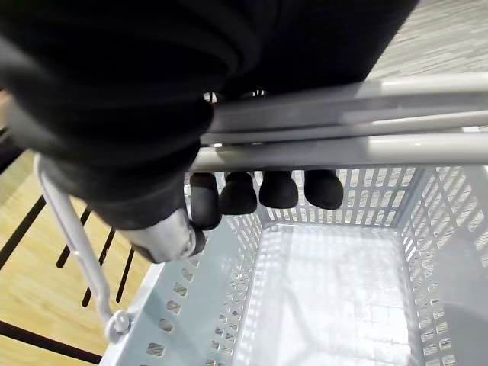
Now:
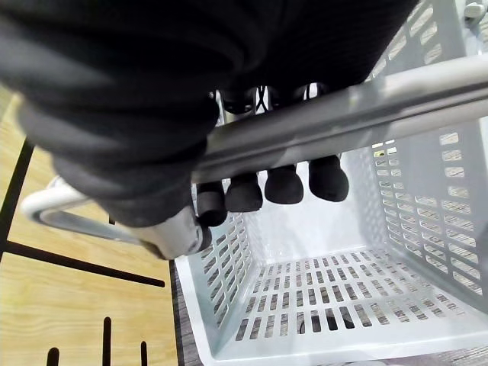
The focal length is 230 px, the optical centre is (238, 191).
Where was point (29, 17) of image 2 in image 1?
on the gripper
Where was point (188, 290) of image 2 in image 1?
out of view
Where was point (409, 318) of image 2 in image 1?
out of view
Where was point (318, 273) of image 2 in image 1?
out of view
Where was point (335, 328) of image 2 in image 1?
out of view
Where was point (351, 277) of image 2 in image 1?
out of view
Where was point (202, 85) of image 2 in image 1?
on the gripper
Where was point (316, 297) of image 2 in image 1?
out of view
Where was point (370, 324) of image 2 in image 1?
out of view
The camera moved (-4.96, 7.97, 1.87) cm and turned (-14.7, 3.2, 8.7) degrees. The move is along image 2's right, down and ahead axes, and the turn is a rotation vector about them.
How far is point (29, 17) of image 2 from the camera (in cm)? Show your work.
Match in image 1: it moves with the camera, so can't triangulate
Depth ~ 3.5 cm
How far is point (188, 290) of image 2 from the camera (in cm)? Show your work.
Match in image 1: out of view, so can't triangulate
Depth ~ 22.1 cm
